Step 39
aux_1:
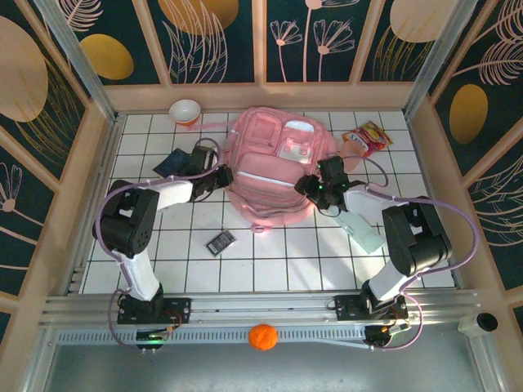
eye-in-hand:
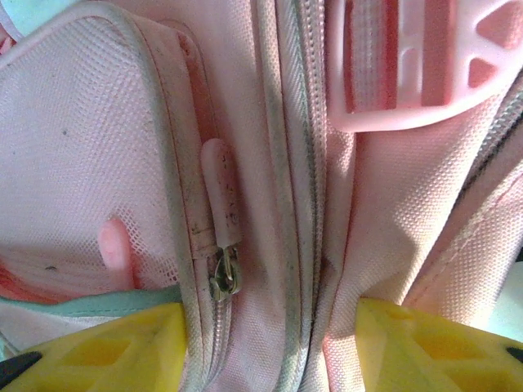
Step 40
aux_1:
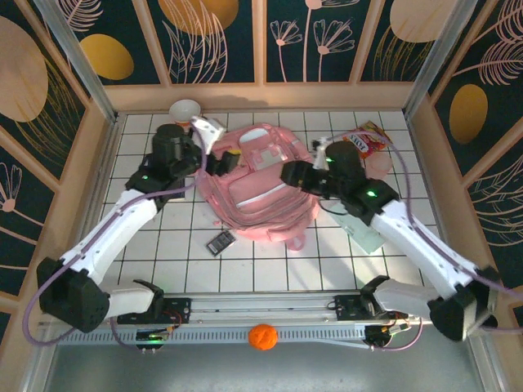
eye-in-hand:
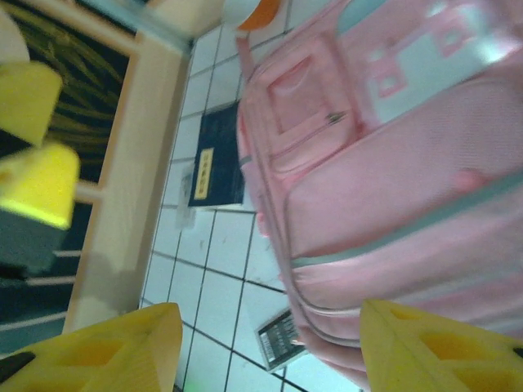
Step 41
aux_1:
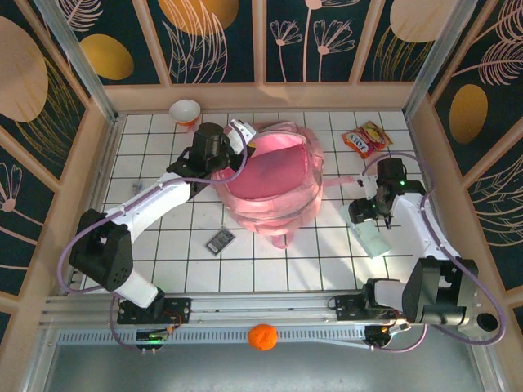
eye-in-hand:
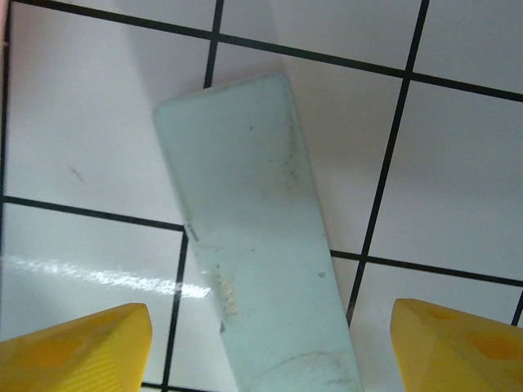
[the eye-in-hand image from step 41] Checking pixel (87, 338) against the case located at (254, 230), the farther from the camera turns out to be the case located at (254, 230).
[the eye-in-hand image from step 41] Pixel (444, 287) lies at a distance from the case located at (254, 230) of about 0.121 m.
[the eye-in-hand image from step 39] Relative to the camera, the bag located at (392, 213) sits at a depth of 0.078 m.
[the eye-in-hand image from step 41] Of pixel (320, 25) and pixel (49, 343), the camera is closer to pixel (49, 343).
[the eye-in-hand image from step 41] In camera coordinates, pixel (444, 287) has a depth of 0.187 m.
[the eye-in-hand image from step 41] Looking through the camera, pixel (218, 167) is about 0.146 m away.
